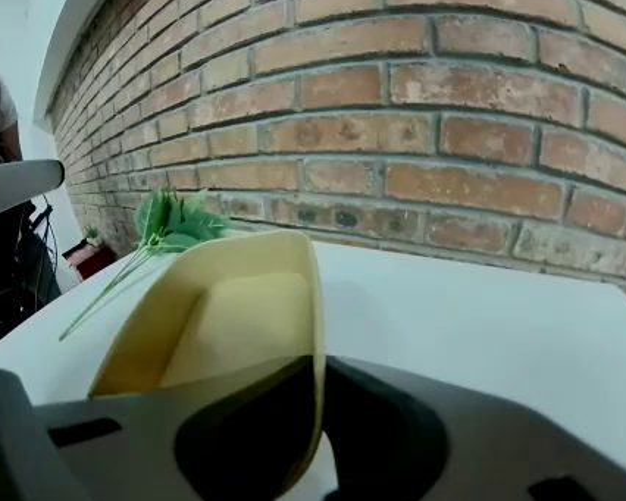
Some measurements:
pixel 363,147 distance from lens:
25.7 centimeters
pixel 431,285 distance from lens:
23.0 centimeters
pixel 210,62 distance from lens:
28.0 centimeters
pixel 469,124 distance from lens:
19.3 centimeters
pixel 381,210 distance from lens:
28.4 centimeters
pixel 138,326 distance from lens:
13.7 centimeters
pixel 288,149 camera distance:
29.9 centimeters
